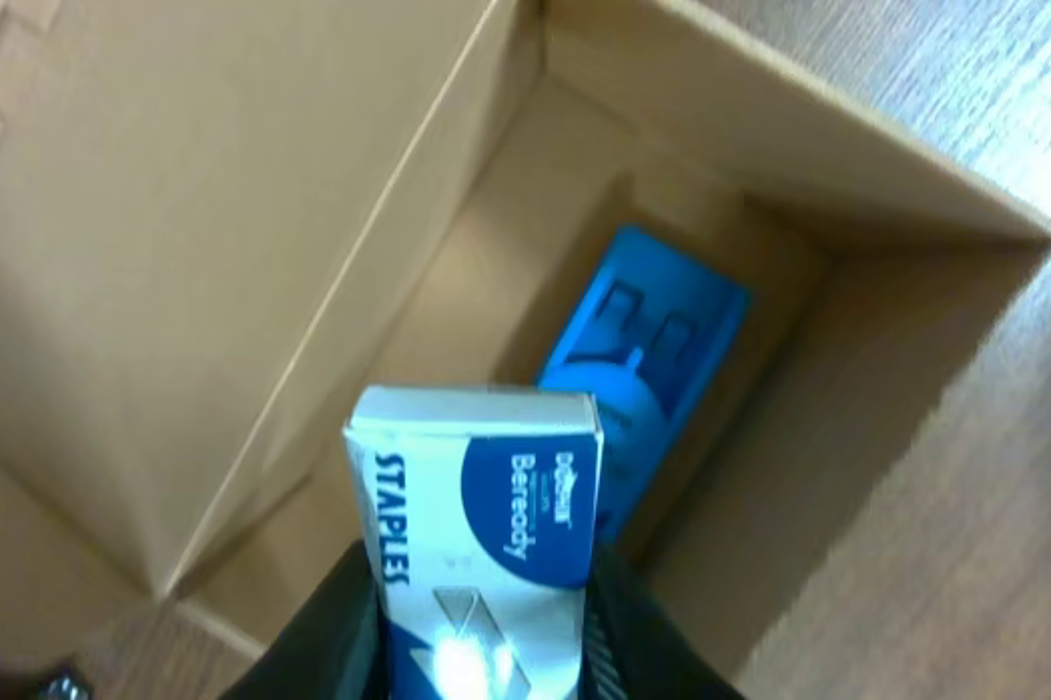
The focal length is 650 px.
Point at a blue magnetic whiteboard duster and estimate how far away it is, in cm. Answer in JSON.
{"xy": [650, 331], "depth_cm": 22.8}
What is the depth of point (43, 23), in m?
0.173
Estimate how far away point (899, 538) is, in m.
0.254
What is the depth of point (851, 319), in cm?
20.3
